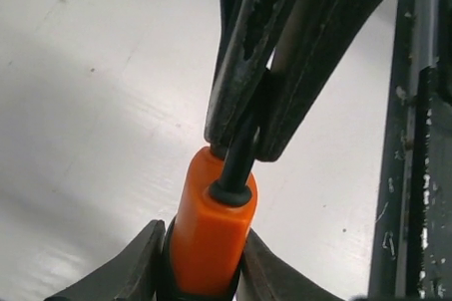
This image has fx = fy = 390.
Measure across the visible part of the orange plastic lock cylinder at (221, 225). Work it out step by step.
Actual span ≈ 2.0 cm
Endpoints: (177, 214), (247, 233)
Span in the image = √((247 - 177)² + (233 - 214)²) = 73 px
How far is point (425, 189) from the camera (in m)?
0.297
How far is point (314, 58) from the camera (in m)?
0.074
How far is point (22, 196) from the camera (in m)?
0.172
